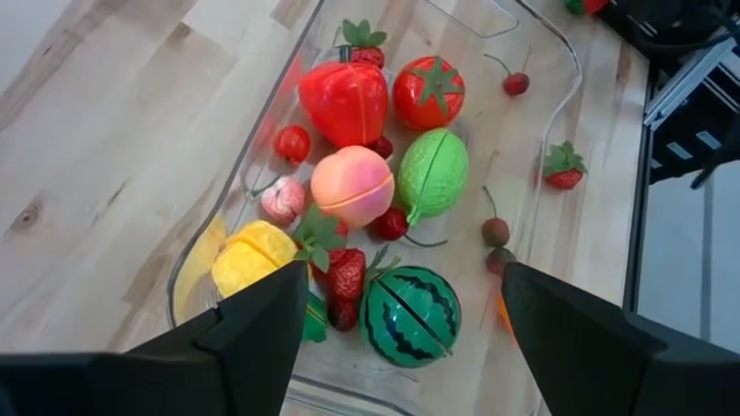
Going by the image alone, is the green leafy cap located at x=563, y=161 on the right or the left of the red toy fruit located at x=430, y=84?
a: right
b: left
a

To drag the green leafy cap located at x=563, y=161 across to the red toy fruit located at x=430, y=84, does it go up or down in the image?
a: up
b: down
a

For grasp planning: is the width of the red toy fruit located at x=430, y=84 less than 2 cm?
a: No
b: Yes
a

